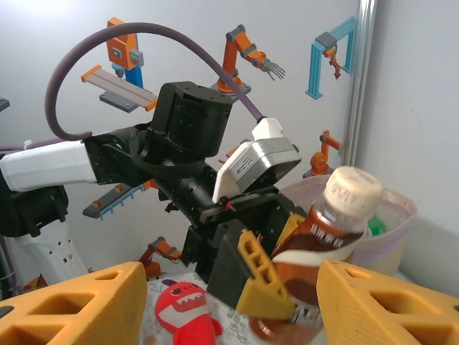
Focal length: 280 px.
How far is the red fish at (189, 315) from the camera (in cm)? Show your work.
True span ≈ 9.9 cm
Endpoints: (164, 328), (207, 307)
Apparent span = √((207 - 164)² + (328 - 307)²) = 48 px
Depth = focal length × true span / apparent span = 280 × 9.9 / 48 = 57.8 cm
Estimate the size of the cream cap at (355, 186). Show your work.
True span ≈ 3.0 cm
Endpoints: (343, 214), (363, 171)
Apparent span = √((363 - 343)² + (214 - 171)²) = 47 px
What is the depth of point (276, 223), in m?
0.267
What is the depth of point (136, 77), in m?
0.687
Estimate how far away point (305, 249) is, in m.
0.188
